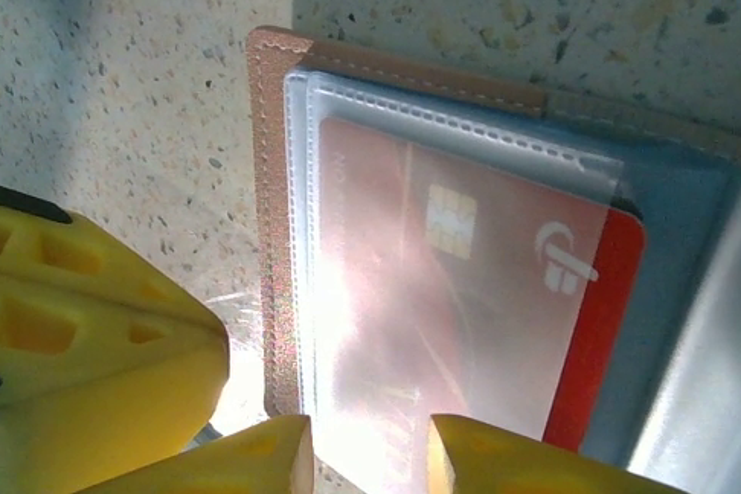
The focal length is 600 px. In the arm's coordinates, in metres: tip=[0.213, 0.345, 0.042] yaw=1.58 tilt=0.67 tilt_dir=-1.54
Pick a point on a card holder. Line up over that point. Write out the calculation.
Card holder: at (718, 403)
Going straight down, the gripper lands at: (437, 376)
Offset right in the image ≈ 0.041 m
Offset up in the image ≈ 0.016 m, ignoring height (the point only appears below the landing spot because of the viewpoint)
Image right, in the arm's axes = (cos(yaw), sin(yaw)) = (cos(1.58), sin(1.58)) = (-0.009, 1.000)
Image up, in the arm's axes = (-sin(yaw), cos(yaw)) = (-1.000, -0.009)
Move = offset right × image right + offset up × image up = 0.041 × (-0.009, 1.000) + 0.016 × (-1.000, -0.009) = (-0.016, 0.041) m
New position = tip + move = (0.213, 0.345) + (-0.016, 0.041) = (0.197, 0.386) m
Length of the move = √((-0.016)² + 0.041²) = 0.044 m
Lined up to begin with (within 0.02 m)? 0.044 ≥ 0.02, so no
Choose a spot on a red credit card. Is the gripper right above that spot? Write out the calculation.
Red credit card: at (471, 284)
Going straight down, the gripper lands at: (437, 376)
Offset right in the image ≈ 0.006 m
Offset up in the image ≈ 0.022 m
Image right, in the arm's axes = (cos(yaw), sin(yaw)) = (cos(1.58), sin(1.58)) = (-0.009, 1.000)
Image up, in the arm's axes = (-sin(yaw), cos(yaw)) = (-1.000, -0.009)
Move = offset right × image right + offset up × image up = 0.006 × (-0.009, 1.000) + 0.022 × (-1.000, -0.009) = (-0.022, 0.006) m
New position = tip + move = (0.213, 0.345) + (-0.022, 0.006) = (0.191, 0.351) m
Length of the move = √((-0.022)² + 0.006²) = 0.023 m
Lined up (within 0.02 m)? 0.023 ≥ 0.02, so no
